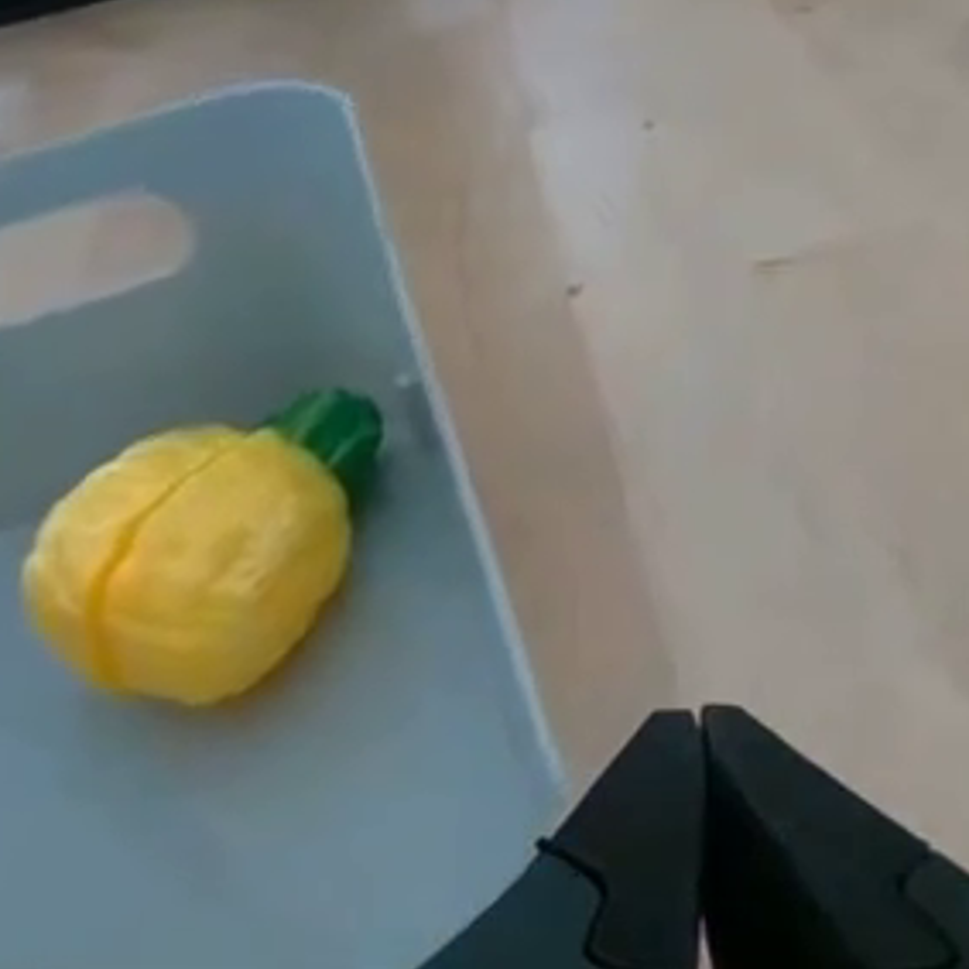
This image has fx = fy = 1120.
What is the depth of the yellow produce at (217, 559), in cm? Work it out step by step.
True span: about 6.1 cm
Endpoints: (28, 611), (349, 524)
Span in pixels = sqrt((349 - 28)^2 + (611 - 524)^2) = 333 px
Distance = focal length * true span / span in pixels = 1120 * 6.1 / 333 = 20.5 cm
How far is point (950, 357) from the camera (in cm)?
24.9
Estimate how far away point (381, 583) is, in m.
0.23
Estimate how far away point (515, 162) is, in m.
0.34
